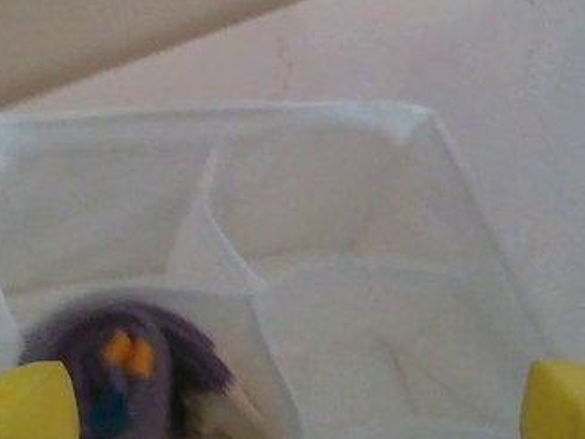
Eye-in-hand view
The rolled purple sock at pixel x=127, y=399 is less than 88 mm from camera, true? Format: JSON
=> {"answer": false}
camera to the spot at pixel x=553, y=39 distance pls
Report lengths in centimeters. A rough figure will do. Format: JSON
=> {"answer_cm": 50}
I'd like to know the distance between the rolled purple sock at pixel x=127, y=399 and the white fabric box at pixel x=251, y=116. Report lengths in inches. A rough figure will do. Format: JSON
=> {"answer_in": 5}
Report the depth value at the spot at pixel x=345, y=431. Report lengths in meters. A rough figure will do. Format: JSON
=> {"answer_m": 0.32}
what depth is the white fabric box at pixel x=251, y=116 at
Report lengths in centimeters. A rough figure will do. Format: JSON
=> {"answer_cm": 27}
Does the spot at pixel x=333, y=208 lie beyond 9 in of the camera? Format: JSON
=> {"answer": true}
